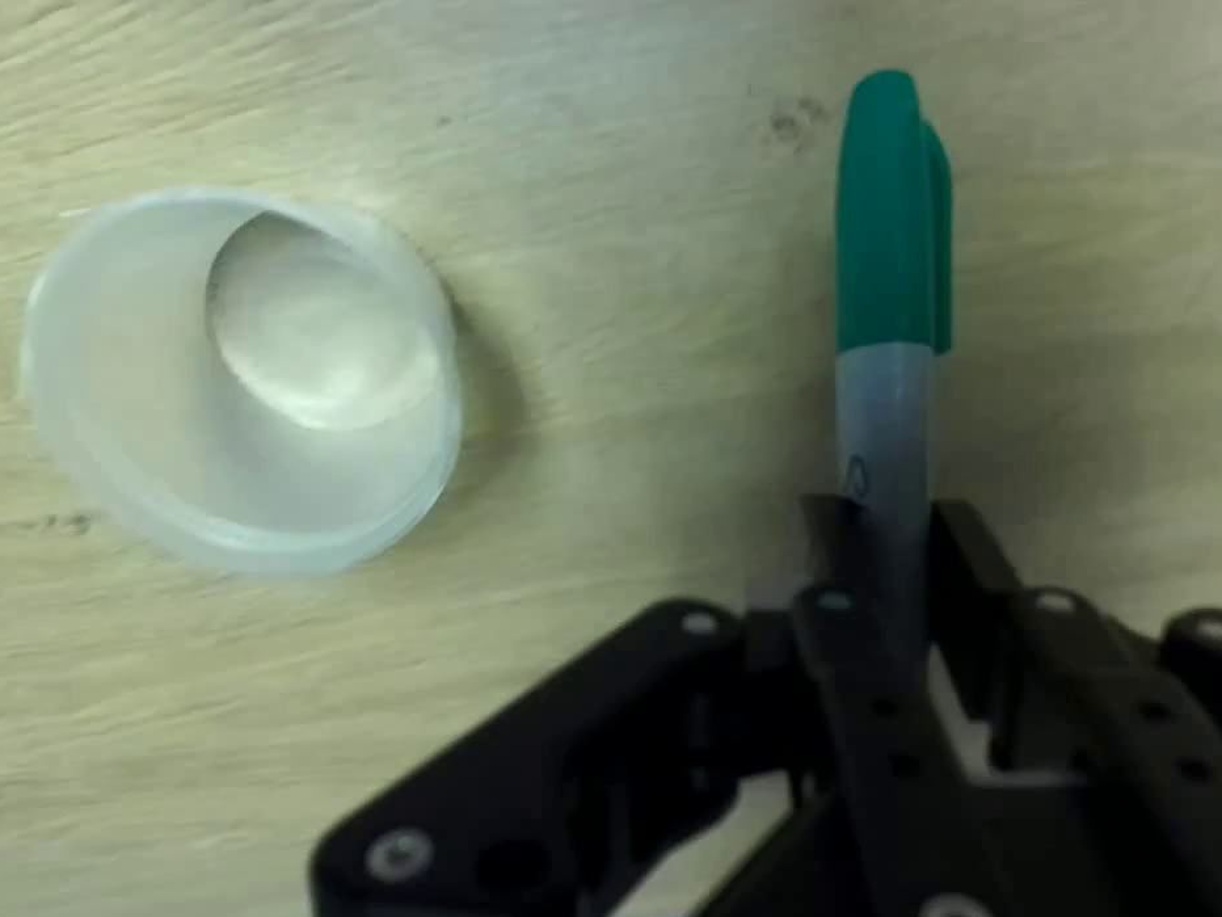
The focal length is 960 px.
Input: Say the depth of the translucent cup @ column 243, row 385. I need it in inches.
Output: About 13.5 inches.
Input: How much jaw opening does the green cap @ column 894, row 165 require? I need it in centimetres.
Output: About 2.2 centimetres, judging by the image.
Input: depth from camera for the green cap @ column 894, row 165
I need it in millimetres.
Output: It's about 170 millimetres away.
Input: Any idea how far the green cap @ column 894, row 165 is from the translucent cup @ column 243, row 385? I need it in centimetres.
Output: Roughly 26.2 centimetres in a straight line.
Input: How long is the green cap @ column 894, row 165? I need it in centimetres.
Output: I make the green cap @ column 894, row 165 about 5.0 centimetres.
